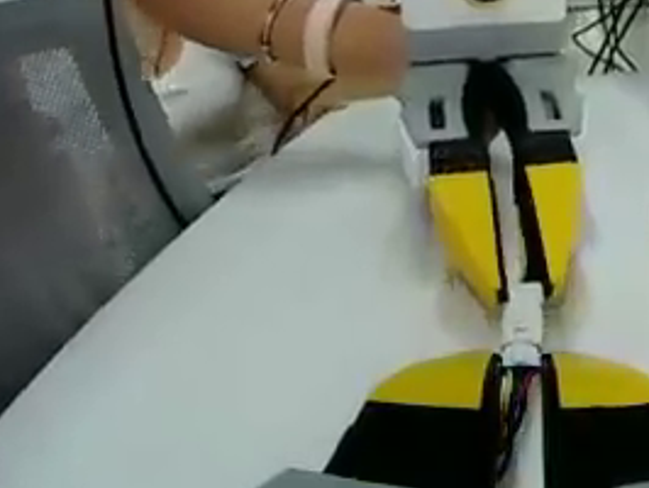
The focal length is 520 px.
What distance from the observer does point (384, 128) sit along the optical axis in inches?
16.72

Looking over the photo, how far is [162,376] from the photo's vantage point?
0.186 metres

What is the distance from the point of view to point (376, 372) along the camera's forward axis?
164 millimetres

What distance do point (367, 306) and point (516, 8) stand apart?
0.460 feet

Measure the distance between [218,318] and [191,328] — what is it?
1.3 cm

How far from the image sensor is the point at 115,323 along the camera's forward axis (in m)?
0.227

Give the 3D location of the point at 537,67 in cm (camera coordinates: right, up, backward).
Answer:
(9.3, 7.8, -20.3)

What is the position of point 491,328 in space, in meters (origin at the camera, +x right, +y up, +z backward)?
(0.055, -0.030, -0.167)

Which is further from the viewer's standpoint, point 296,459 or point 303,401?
point 303,401

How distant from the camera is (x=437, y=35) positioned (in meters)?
0.213

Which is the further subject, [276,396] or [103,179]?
[103,179]

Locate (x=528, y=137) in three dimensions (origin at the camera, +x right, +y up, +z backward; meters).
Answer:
(0.076, 0.039, -0.179)

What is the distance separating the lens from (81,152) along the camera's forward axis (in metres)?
0.275

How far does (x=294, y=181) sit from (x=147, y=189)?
100 mm

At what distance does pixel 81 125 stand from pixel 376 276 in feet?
0.634

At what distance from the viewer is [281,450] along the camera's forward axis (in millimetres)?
144

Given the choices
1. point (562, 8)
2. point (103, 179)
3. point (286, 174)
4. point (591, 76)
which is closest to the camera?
point (562, 8)

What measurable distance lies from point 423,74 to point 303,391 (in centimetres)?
15.2

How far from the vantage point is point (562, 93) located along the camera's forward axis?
0.191 m

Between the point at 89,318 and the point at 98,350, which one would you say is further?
the point at 89,318

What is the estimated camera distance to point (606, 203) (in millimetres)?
218

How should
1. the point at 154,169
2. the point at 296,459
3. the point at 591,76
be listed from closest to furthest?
the point at 296,459
the point at 154,169
the point at 591,76

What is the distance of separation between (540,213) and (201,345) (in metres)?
0.137
